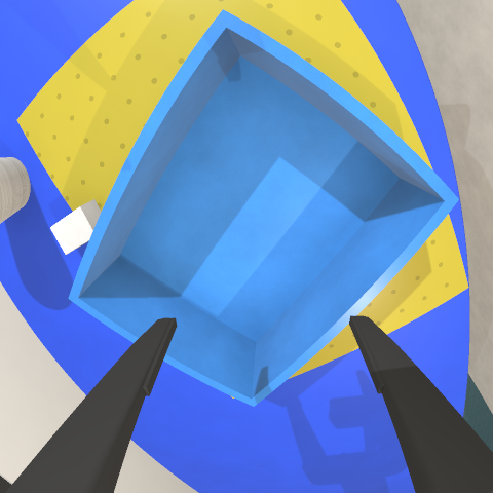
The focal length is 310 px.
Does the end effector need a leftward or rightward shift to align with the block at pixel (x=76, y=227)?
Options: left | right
left
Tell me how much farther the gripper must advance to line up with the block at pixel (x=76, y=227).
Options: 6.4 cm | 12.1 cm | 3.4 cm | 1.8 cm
12.1 cm
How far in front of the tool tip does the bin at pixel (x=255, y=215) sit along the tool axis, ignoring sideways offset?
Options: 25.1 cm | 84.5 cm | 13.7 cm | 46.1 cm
13.7 cm
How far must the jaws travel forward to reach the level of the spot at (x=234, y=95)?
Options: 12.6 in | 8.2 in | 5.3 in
5.3 in
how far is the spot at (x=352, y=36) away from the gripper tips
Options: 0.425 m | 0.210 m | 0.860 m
0.210 m
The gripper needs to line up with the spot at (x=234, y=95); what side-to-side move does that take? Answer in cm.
2.0 cm left
